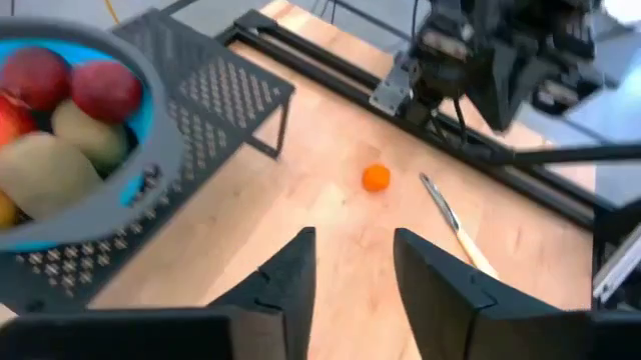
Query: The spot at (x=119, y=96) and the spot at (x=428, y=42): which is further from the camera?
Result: the spot at (x=428, y=42)
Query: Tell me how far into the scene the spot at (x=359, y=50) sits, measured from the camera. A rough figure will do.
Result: about 66 centimeters
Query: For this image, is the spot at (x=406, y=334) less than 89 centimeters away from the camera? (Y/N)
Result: Y
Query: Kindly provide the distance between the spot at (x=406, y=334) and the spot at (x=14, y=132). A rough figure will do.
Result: about 43 centimeters
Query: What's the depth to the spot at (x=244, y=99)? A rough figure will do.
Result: about 36 centimeters
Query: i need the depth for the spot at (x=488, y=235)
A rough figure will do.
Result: about 49 centimeters
